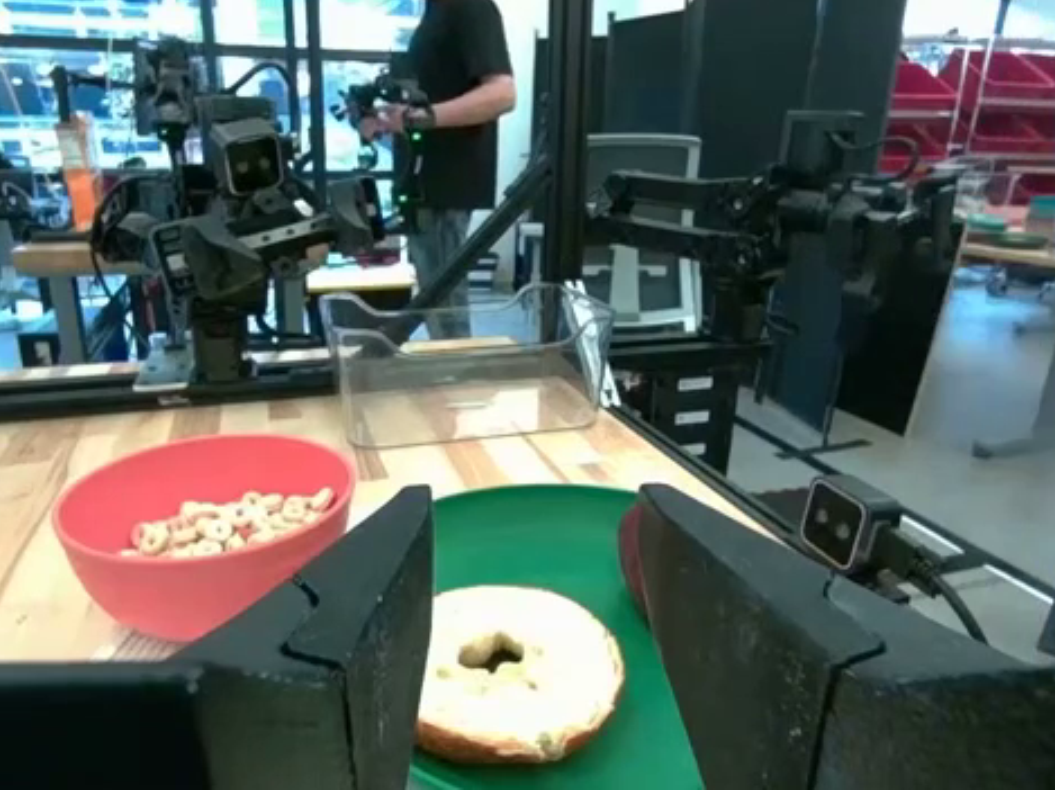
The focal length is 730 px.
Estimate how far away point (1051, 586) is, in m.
2.035
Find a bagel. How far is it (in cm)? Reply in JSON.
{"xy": [525, 658], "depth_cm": 32.5}
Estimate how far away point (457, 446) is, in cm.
63.1
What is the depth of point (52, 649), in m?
0.374
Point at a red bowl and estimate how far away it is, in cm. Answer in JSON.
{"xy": [172, 597], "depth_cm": 32.7}
